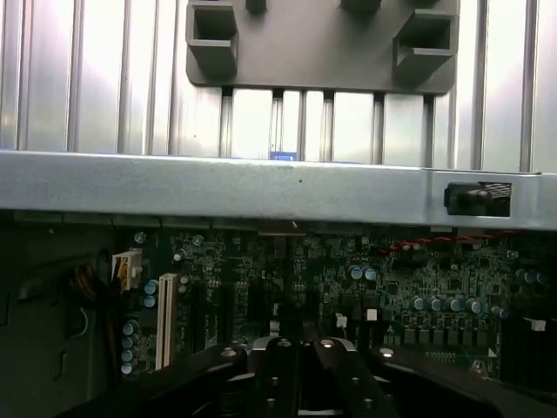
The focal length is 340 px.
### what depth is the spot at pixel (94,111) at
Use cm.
26.6 cm.

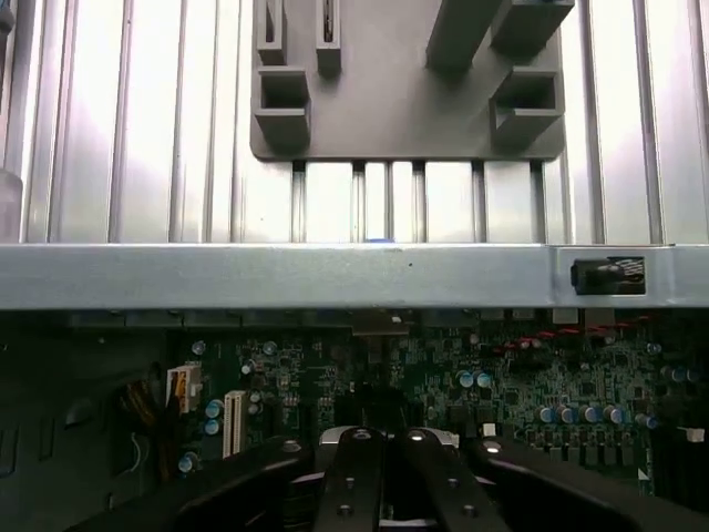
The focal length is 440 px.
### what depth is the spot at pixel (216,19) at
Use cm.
30.5 cm.

